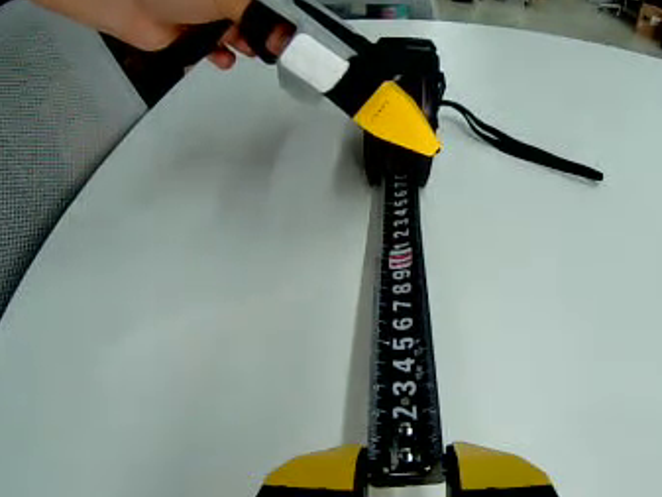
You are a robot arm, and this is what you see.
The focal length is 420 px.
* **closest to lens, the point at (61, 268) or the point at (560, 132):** The point at (61, 268)
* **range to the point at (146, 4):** 7.7 inches
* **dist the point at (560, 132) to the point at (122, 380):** 14.6 inches
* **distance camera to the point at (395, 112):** 8.9 inches
